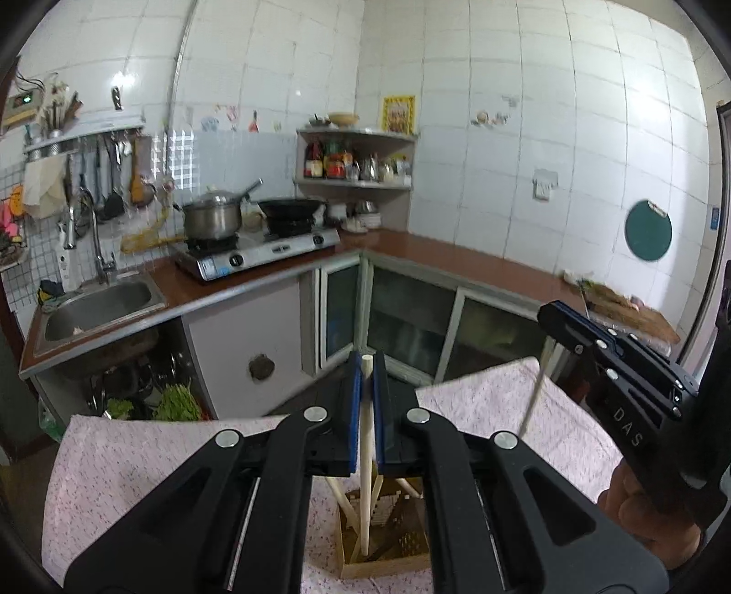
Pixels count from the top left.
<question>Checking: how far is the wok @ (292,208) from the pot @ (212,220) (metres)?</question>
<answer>0.40</answer>
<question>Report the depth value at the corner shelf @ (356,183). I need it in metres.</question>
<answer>1.56</answer>
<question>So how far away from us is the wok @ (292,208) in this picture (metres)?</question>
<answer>1.22</answer>
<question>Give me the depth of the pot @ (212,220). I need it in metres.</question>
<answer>0.92</answer>
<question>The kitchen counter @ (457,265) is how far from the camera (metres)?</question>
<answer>1.31</answer>
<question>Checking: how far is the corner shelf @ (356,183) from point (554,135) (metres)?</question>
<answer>1.22</answer>
